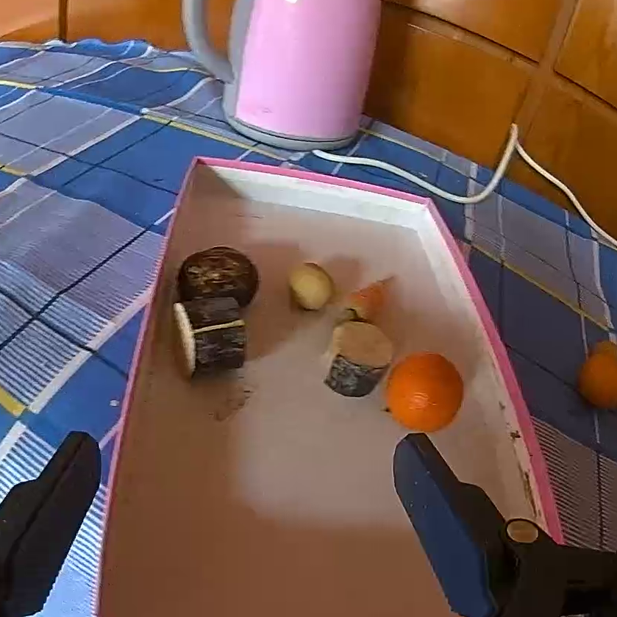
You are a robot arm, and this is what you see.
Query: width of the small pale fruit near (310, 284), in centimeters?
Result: Somewhere near 2.6 centimeters.
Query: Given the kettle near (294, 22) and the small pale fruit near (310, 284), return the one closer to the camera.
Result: It's the small pale fruit.
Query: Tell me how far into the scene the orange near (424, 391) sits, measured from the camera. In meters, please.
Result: Looks like 0.188 meters.
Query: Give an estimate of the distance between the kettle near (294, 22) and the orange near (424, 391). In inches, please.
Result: Close to 12.7 inches.
